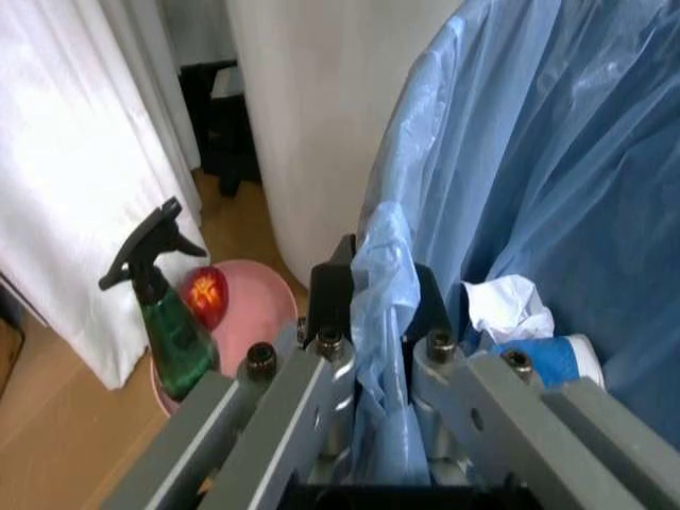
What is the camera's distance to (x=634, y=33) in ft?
0.49

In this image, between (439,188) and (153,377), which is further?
(153,377)

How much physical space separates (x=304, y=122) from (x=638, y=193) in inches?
10.84

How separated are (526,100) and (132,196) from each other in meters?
0.41

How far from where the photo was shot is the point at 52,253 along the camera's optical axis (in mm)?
360

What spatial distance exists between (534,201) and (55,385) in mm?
612

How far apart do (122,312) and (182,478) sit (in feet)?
1.50

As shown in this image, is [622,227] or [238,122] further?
[238,122]

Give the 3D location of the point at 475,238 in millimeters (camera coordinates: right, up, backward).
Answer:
(88, 9, -220)

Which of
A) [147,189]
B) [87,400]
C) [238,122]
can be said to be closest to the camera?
[147,189]

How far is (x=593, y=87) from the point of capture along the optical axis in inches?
6.53

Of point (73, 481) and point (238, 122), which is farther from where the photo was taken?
point (238, 122)

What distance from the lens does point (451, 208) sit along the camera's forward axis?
0.633 feet

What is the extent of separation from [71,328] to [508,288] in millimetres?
452

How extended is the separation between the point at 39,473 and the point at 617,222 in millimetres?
626

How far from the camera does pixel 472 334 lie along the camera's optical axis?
0.21m

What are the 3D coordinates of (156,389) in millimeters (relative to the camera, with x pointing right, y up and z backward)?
(-238, -131, -451)

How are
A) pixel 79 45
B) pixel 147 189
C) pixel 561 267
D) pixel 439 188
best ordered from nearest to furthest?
pixel 439 188, pixel 561 267, pixel 79 45, pixel 147 189

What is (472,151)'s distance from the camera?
0.17 meters

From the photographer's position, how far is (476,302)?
21.7cm

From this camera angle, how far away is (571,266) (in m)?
0.22

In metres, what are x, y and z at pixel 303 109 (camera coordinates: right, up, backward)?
(-0.035, 0.112, -0.351)

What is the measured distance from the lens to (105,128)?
1.169 feet
